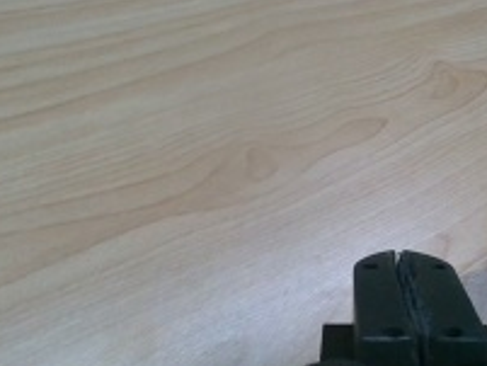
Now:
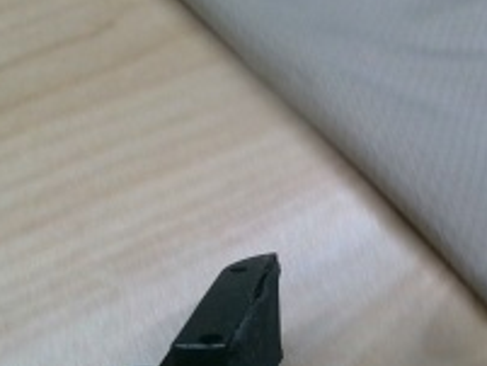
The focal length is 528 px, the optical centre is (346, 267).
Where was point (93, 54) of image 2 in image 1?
out of view
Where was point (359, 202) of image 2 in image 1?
out of view
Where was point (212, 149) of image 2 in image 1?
out of view
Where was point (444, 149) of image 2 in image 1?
out of view
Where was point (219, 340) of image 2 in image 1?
on the gripper
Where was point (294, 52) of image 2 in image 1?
out of view
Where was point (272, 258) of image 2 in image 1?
on the gripper
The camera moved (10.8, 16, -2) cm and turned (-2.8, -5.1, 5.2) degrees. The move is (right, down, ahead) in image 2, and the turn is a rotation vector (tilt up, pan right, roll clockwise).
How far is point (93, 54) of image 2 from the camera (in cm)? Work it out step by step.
In image 1: out of view, so can't triangulate
Depth by eye ~ 14.7 cm
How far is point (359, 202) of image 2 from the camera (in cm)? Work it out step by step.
In image 1: out of view, so can't triangulate
Depth by eye ~ 13.2 cm
